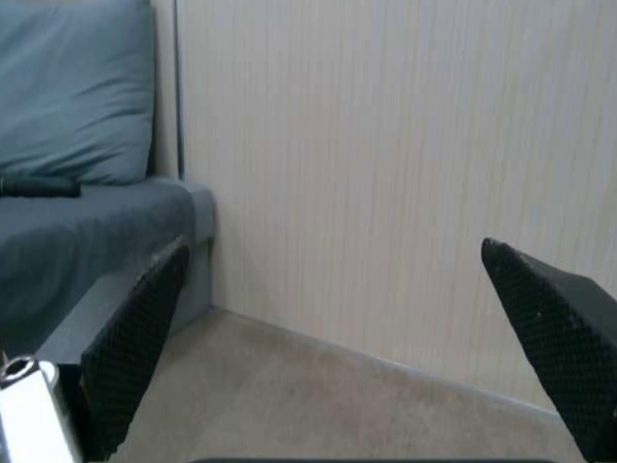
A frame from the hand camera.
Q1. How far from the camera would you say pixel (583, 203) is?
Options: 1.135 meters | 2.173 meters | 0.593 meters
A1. 0.593 meters

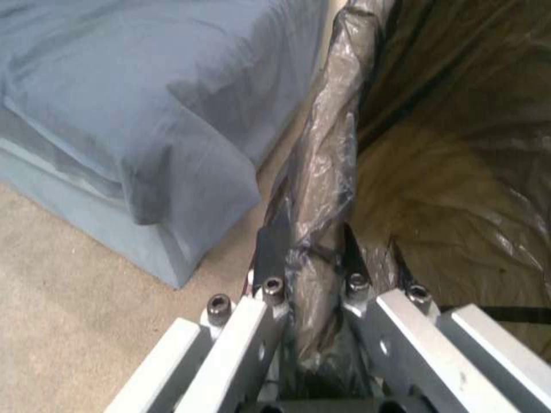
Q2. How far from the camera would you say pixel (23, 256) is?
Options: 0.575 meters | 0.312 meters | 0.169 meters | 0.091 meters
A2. 0.575 meters

